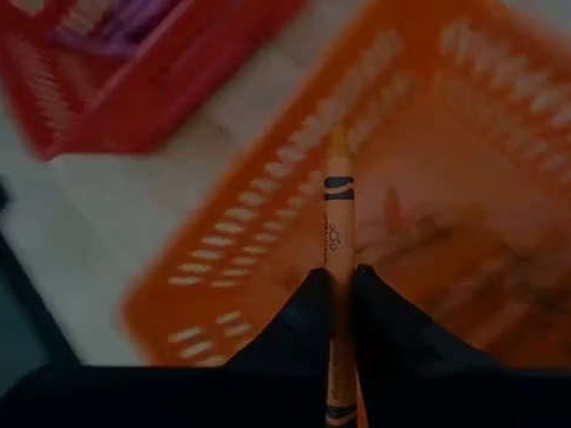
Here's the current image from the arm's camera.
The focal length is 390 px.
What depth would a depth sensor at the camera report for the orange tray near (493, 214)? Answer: 137 mm
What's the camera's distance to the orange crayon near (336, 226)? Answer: 101 mm
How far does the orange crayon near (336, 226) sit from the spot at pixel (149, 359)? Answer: 77 mm
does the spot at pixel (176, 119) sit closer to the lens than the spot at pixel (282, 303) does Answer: no
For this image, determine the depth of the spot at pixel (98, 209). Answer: 223 mm
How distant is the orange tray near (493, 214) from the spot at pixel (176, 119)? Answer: 152 mm
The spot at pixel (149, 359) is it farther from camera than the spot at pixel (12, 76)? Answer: no
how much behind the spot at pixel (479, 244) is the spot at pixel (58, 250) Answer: 95 mm
